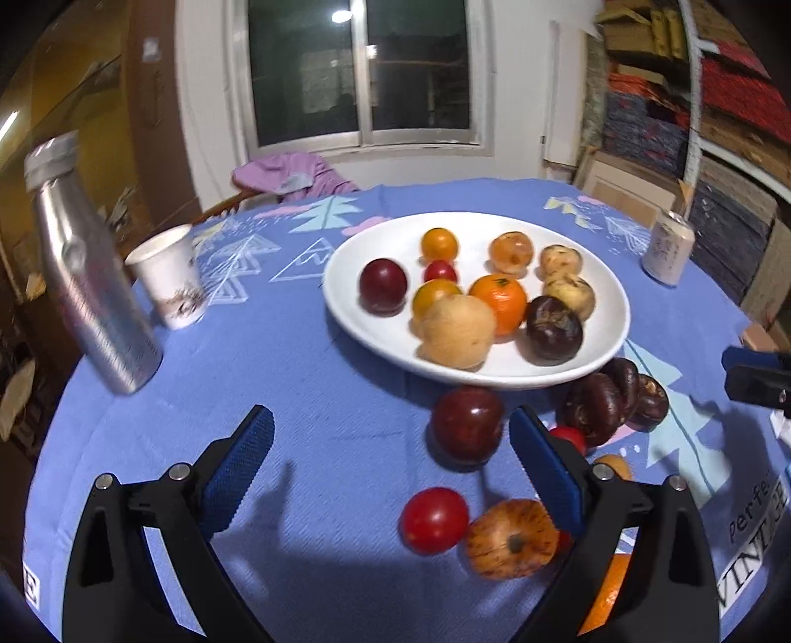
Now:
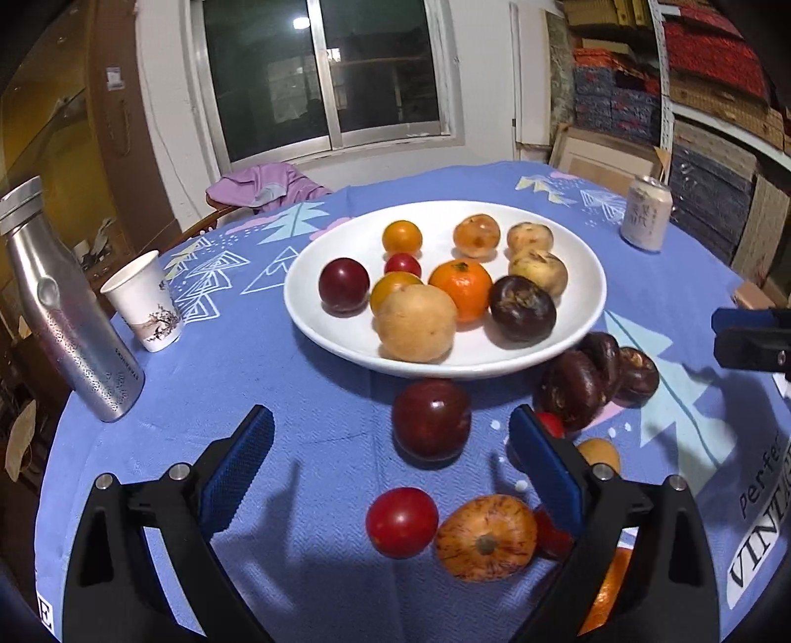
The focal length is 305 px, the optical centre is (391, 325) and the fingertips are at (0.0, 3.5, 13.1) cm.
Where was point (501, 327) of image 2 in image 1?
[534, 344]
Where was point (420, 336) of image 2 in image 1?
[462, 344]
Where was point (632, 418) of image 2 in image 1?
[641, 441]
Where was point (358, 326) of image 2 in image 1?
[395, 327]
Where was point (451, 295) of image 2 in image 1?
[493, 308]
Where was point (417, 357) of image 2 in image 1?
[455, 364]
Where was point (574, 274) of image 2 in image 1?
[599, 300]
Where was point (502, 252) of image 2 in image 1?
[532, 271]
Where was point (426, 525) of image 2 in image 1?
[458, 524]
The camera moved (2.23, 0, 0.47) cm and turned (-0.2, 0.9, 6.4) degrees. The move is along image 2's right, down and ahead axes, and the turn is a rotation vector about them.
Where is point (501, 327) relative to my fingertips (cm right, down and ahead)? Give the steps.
In image 1: (534, 344)
Lens distortion: too large to triangulate
Depth ≈ 17.4 cm
Right of the camera ≈ 6.6 cm
Down from the camera ≈ 0.1 cm
Offset = (right, down, depth) - fingertips = (6.6, 0.1, 17.4) - (0.0, 3.5, 13.1) = (6.6, -3.4, 4.3) cm
Would closing now pinch that exact spot? no
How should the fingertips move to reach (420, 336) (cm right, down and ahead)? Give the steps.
In image 1: (462, 344)
Lens distortion: small
Without the rotation = (462, 344) rotated by (0.2, -0.9, -6.4) degrees = (459, 335)
Parallax in x = 459 - 420 = 39 px
Pixels from centre = 459 - 391 = 68 px
Depth = (focal length × move right - pixels from centre × move ahead) / parallax = (305 × 2.23 - 68 × 0.47) / 39 = (680.15 - 31.96) / 39 = 648.19 / 39 = 16.6 cm
Right of the camera = (x - centre x) × depth / focal length = (420 - 391) × 16.6 / 305 = 1.6 cm
Down from the camera = (y - centre y) × depth / focal length = (336 - 325) × 16.6 / 305 = 0.6 cm
Offset = (right, down, depth) - fingertips = (1.6, 0.6, 16.6) - (0.0, 3.5, 13.1) = (1.6, -2.9, 3.5) cm
Would closing now pinch that exact spot? no
